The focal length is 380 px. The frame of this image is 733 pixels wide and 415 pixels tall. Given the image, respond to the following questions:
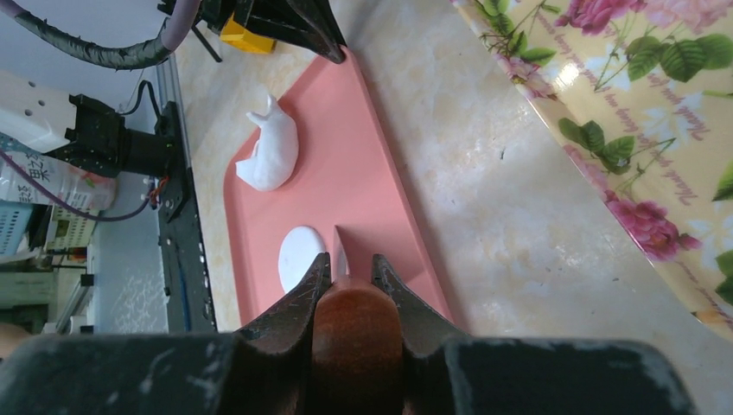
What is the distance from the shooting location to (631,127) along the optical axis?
164 mm

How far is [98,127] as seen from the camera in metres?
0.470

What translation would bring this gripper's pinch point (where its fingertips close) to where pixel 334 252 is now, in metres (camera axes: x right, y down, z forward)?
(-0.021, 0.013, 0.140)

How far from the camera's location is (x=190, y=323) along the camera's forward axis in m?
0.463

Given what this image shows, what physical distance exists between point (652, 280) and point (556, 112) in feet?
0.281

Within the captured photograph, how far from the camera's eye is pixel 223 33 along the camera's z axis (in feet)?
1.352

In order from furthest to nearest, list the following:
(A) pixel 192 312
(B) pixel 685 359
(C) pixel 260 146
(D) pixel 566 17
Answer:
(A) pixel 192 312
(C) pixel 260 146
(D) pixel 566 17
(B) pixel 685 359

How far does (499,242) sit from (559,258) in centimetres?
3.2

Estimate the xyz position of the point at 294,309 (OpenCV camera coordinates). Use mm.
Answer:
(-17, 24, 90)

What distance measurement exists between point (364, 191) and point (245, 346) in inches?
9.65

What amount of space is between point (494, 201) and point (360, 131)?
4.88 inches

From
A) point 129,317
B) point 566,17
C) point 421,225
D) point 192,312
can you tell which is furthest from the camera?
point 129,317

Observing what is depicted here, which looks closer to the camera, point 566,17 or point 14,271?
point 566,17

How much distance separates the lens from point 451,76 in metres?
0.237

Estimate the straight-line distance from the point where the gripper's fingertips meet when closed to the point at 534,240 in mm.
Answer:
99

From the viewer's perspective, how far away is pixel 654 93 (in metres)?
0.159

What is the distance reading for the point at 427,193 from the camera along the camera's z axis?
0.789ft

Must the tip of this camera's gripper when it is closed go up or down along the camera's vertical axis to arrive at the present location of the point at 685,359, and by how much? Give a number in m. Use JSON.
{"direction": "down", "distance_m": 0.038}

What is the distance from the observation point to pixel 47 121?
0.418 meters

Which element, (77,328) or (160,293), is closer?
(160,293)

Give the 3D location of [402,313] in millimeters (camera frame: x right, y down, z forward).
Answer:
(8, 24, 88)

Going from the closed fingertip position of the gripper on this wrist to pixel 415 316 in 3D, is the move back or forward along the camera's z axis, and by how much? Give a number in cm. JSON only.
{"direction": "back", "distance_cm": 6.4}

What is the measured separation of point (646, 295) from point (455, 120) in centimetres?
13.5

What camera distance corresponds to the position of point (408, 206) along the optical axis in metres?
0.246

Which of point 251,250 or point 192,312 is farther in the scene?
point 192,312

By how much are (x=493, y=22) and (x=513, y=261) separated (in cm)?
13.8

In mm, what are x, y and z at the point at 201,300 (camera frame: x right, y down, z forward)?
(-200, 110, 451)
